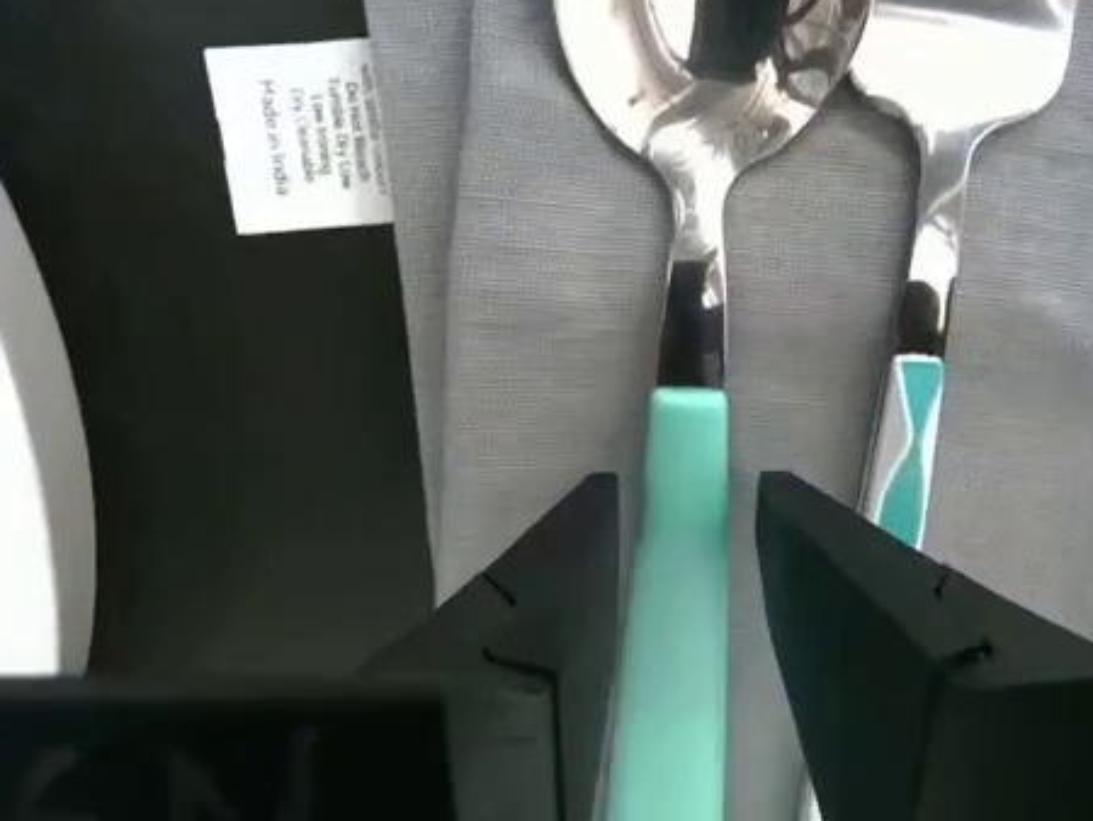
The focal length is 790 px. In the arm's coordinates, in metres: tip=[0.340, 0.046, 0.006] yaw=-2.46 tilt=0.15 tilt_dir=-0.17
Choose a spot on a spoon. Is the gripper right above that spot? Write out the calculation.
Spoon: pixel (698, 93)
Where the gripper would land: (708, 518)
Error right in the picture ≈ -0.003 m
Error up in the picture ≈ 0.055 m
Picture right, in the arm's axes = (cos(yaw), sin(yaw)) = (cos(-2.46), sin(-2.46)) = (-0.777, -0.630)
Picture up, in the arm's axes = (-sin(yaw), cos(yaw)) = (0.630, -0.777)
Move = error right × picture right + error up × picture up = -0.003 × (-0.777, -0.630) + 0.055 × (0.630, -0.777) = (0.037, -0.041) m
Goal = tip + move = (0.340, 0.046) + (0.037, -0.041) = (0.377, 0.005) m
Length of the move = √(0.037² + (-0.041)²) = 0.055 m
Lined up (within 0.02 m)? 0.055 ≥ 0.02, so no
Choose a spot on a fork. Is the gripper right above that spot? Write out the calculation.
Fork: pixel (950, 44)
Where the gripper would land: (708, 518)
Error right in the picture ≈ 0.029 m
Error up in the picture ≈ 0.061 m
Picture right, in the arm's axes = (cos(yaw), sin(yaw)) = (cos(-2.46), sin(-2.46)) = (-0.777, -0.630)
Picture up, in the arm's axes = (-sin(yaw), cos(yaw)) = (0.630, -0.777)
Move = error right × picture right + error up × picture up = 0.029 × (-0.777, -0.630) + 0.061 × (0.630, -0.777) = (0.016, -0.066) m
Goal = tip + move = (0.340, 0.046) + (0.016, -0.066) = (0.356, -0.020) m
Length of the move = √(0.016² + (-0.066)²) = 0.068 m
Lined up (within 0.02 m)? 0.068 ≥ 0.02, so no
